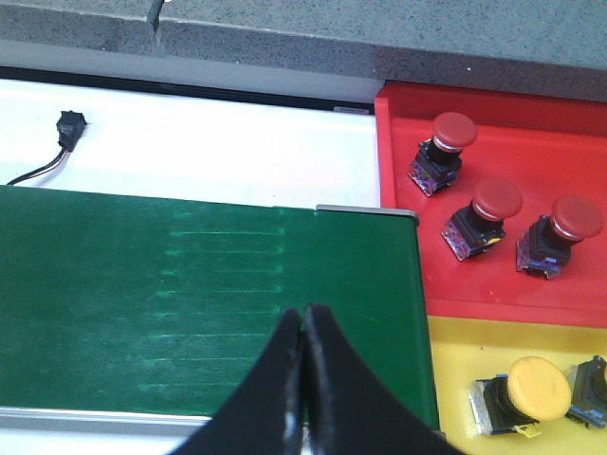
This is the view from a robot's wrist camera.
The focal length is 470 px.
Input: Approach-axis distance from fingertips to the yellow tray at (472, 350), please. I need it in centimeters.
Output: 21.3 cm.
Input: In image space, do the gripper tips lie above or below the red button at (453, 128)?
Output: In the picture, the gripper tips are below the red button at (453, 128).
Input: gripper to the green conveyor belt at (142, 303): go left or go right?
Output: My answer: left.
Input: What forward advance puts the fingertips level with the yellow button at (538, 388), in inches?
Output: That'd be 5.2 in.
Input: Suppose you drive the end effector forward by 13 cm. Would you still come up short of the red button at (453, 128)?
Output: yes
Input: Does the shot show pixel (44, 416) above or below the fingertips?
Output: Pixel (44, 416) appears below the fingertips in the shot.
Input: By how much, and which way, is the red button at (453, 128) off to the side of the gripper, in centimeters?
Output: 12.4 cm to the right, more or less.
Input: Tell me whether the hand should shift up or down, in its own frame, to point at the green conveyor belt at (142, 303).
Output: It's down.
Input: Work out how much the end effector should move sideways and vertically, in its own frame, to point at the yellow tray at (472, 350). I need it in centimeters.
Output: Go 13.1 cm to the right and 15.8 cm down.
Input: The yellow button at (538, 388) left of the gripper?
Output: no
